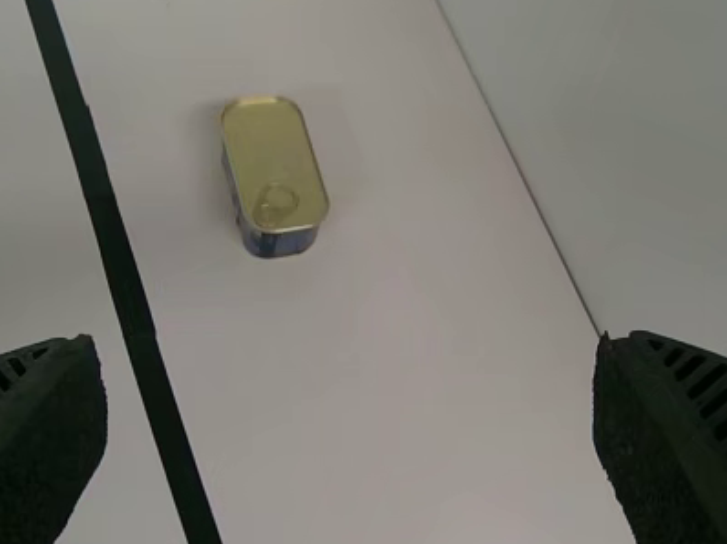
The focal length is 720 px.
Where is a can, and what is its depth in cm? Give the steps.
Position in the image: (267, 154)
Opposite edges: (256, 98), (292, 253)
Apparent size = √((292 - 256)² + (253 - 98)²) = 159 px
True size ≈ 10.6 cm
Distance from the camera = focal length × true size / apparent size = 720 × 10.6 / 159 = 48.0 cm
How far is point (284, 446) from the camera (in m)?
0.448
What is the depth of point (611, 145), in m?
0.485
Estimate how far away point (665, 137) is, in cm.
44.2
